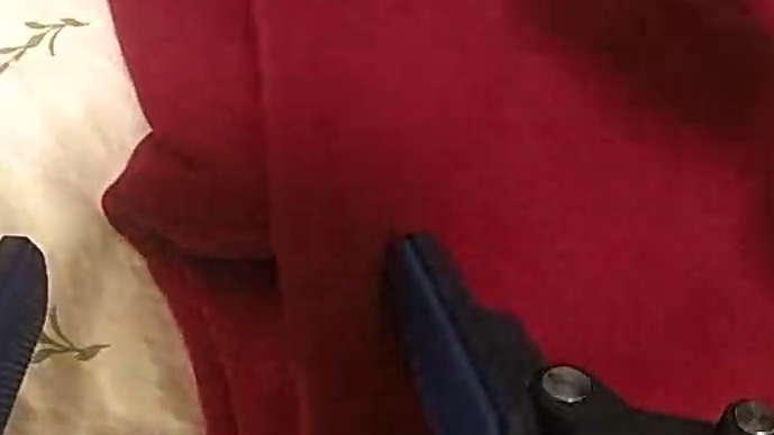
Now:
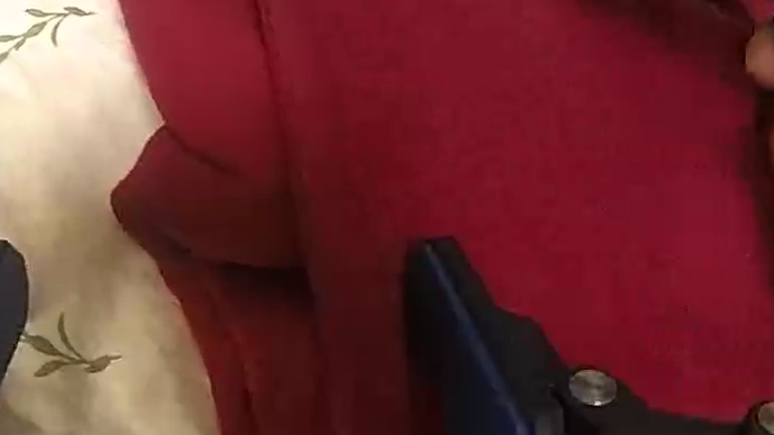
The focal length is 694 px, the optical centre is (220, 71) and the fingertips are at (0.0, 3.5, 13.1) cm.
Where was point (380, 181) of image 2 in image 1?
[360, 178]
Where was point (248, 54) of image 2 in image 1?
[236, 58]
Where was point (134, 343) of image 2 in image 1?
[120, 333]
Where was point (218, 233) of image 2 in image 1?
[201, 230]
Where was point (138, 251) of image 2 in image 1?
[127, 247]
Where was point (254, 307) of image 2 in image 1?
[234, 299]
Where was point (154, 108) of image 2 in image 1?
[143, 112]
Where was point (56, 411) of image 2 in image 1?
[47, 394]
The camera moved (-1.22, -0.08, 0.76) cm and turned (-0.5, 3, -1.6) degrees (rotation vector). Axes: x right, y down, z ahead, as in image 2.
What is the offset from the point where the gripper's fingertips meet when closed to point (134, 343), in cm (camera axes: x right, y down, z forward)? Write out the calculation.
In image 1: (120, 333)
Lens distortion: large, but it mostly cancels out here
With the camera's turn undone = (120, 333) rotated by (0.5, -3, 1.6) degrees = (76, 325)
Parallax in x = 76 - 134 = -58 px
Pixels from centre = 76 - 220 = -144 px
Depth = (focal length * move right - pixels from centre * move ahead) / parallax = (694 * (-1.22) - (-144) * 0.76) / (-58) = (-846.68 - (-109.44)) / (-58) = -737.24 / (-58) = 12.7 cm
Right of the camera ~ -1.7 cm
Down from the camera ~ 5.3 cm
Offset = (right, down, depth) - fingertips = (-1.7, 5.3, 12.7) - (0.0, 3.5, 13.1) = (-1.7, 1.8, -0.4) cm
Between the fingers? maybe
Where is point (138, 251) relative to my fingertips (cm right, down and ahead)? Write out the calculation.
In image 1: (127, 247)
Lens distortion: small
With the camera's turn undone = (127, 247) rotated by (0.5, -3, 1.6) degrees = (85, 239)
Parallax in x = 85 - 138 = -53 px
Pixels from centre = 85 - 220 = -135 px
Depth = (focal length * move right - pixels from centre * move ahead) / parallax = (694 * (-1.22) - (-135) * 0.76) / (-53) = (-846.68 - (-102.6)) / (-53) = -744.08 / (-53) = 14.0 cm
Right of the camera = (x - centre x) * depth / focal length = (138 - 220) * 14.0 / 694 = -1.7 cm
Down from the camera = (y - centre y) * depth / focal length = (251 - 71) * 14.0 / 694 = 3.6 cm
Offset = (right, down, depth) - fingertips = (-1.7, 3.6, 14.0) - (0.0, 3.5, 13.1) = (-1.7, 0.1, 0.9) cm
Between the fingers? maybe
